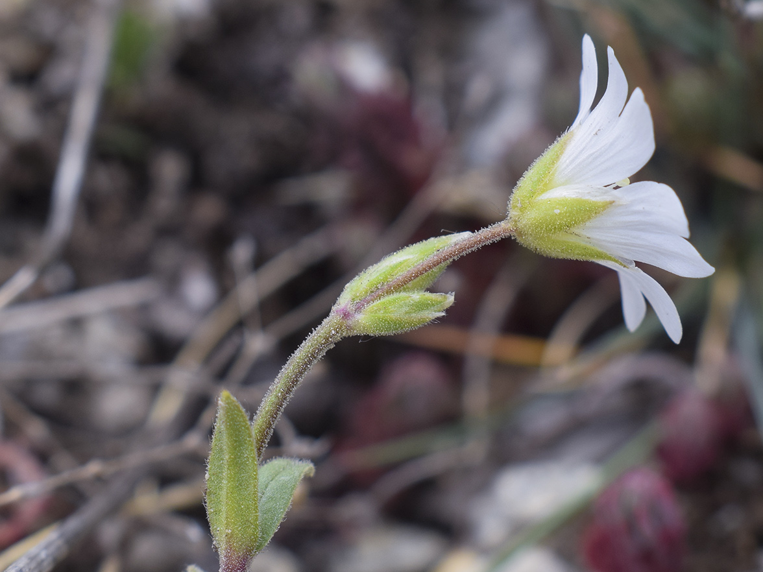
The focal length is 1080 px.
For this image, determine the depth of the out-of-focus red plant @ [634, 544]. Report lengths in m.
0.078 meters
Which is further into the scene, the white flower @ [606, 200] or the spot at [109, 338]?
the spot at [109, 338]
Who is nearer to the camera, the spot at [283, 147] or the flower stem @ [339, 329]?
the flower stem @ [339, 329]
